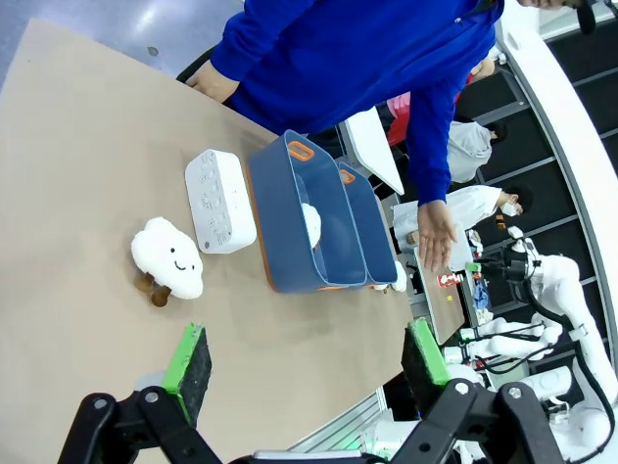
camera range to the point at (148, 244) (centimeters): 35.4
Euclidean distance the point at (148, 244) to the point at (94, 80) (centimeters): 24.4
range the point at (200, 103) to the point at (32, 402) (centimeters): 51.3
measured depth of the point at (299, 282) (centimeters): 54.3
